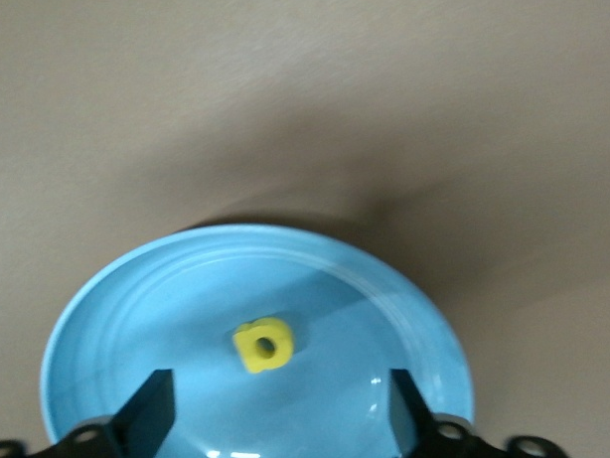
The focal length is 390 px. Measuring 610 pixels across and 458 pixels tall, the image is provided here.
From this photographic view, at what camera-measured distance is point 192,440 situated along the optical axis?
0.658ft

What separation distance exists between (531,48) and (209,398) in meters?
0.211

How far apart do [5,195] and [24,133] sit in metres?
0.030

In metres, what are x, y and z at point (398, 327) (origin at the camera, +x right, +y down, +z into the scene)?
(0.042, 0.044, 0.172)

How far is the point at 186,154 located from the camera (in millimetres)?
163

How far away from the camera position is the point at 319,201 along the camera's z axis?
16.8cm

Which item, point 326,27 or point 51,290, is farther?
point 51,290

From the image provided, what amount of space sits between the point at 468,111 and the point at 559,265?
0.084 meters

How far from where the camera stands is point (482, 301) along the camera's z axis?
180 mm

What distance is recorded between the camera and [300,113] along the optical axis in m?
0.157

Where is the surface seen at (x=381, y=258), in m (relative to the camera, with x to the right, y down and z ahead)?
(0.034, 0.014, 0.175)

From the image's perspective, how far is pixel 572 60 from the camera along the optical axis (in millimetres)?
148

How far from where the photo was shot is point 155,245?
0.480 ft

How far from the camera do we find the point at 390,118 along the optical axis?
157mm

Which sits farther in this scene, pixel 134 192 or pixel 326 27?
pixel 134 192

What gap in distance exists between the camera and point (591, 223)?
0.550 feet

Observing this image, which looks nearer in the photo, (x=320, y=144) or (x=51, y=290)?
(x=320, y=144)

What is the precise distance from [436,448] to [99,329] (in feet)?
0.497

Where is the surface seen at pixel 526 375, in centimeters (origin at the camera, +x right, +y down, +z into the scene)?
(11.2, 7.4, 19.3)

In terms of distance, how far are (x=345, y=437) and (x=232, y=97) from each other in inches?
6.84

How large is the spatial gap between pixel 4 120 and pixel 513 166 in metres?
0.214
